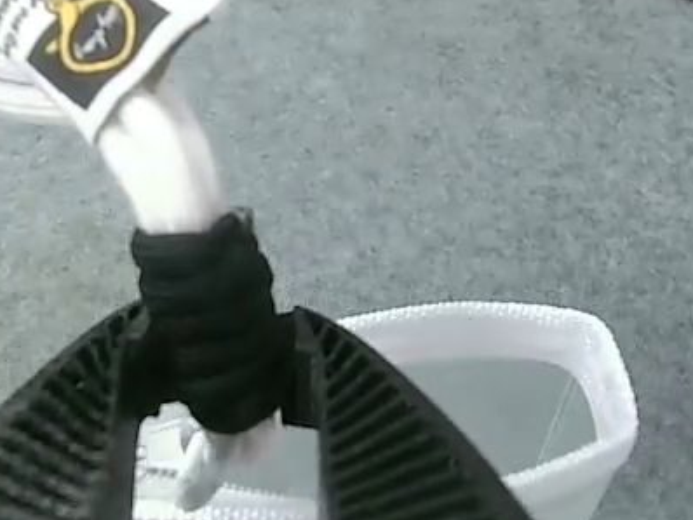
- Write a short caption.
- A black gripper holds a white item with a black wrap and a printed tag near a white container on grey carpet.
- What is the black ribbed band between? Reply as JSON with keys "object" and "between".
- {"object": "black ribbed band", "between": "gripper fingers"}
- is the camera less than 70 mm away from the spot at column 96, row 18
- No.
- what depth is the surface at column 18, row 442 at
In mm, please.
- Around 94 mm.
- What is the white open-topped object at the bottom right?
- A bin or basket
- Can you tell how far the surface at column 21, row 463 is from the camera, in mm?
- Around 91 mm.
